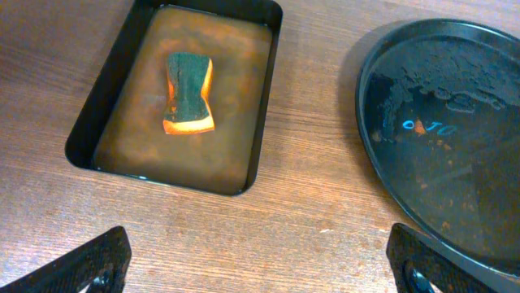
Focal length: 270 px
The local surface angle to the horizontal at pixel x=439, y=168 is 0°.
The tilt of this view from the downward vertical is 23°.
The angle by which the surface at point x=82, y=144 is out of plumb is 6°.
